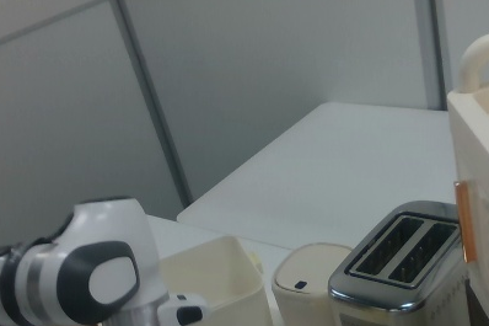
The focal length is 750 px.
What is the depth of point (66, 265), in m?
0.795
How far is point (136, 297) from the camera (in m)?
0.889
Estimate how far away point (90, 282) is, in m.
0.800
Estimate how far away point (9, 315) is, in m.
0.837
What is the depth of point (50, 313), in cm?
80.4
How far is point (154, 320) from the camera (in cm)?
90.2
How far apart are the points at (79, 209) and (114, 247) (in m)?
0.069
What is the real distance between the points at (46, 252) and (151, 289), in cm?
13.7
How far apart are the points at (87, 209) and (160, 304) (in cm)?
14.4
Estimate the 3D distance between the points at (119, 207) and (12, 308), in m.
0.163
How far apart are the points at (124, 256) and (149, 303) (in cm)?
7.9
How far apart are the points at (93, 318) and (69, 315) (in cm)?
2.8
